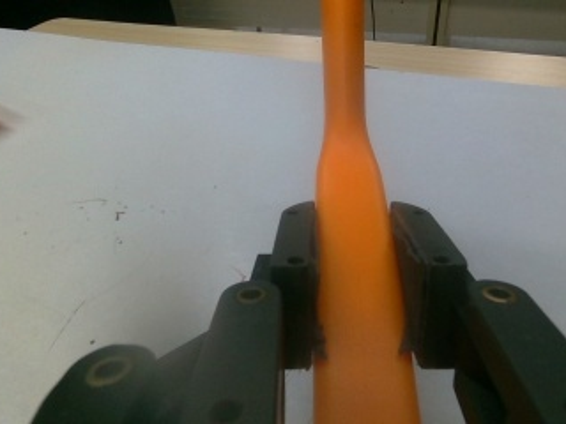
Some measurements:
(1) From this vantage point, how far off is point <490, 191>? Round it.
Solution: 22 cm
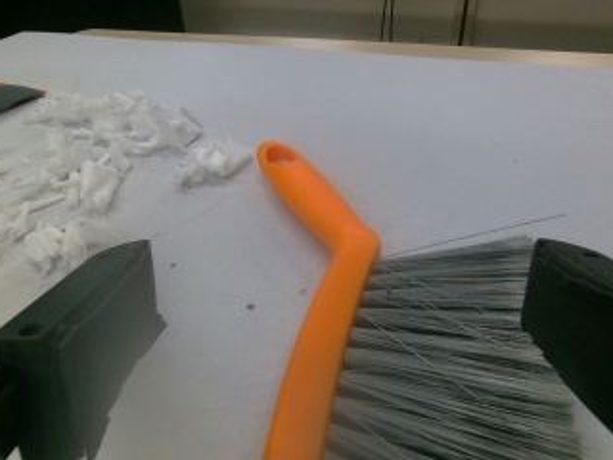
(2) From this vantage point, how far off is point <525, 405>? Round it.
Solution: 10 cm
